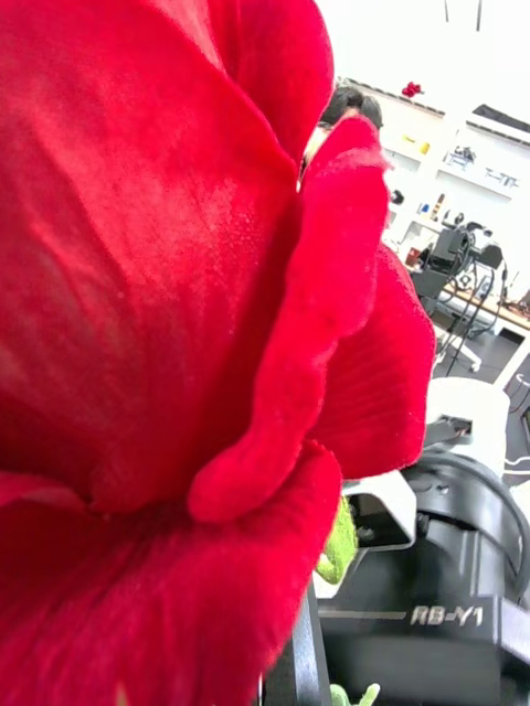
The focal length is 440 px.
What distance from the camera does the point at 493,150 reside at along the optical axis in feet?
14.50

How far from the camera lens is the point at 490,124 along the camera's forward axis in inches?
171.36

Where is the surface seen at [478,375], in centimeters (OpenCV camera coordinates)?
(174.3, 18.0, 347.9)

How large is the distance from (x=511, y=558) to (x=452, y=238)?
800mm

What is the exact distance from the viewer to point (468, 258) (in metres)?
0.91

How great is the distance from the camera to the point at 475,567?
192 millimetres

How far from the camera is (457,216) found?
188.21 inches

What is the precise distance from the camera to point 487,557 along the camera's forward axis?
0.649 feet

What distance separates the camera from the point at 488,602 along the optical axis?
0.17 m

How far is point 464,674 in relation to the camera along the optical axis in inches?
6.41

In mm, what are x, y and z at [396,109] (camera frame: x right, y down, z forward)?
(1316, -2395, 4208)

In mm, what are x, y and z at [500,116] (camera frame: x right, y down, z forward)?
(2394, -2392, 4309)

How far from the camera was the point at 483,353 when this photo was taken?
3971mm
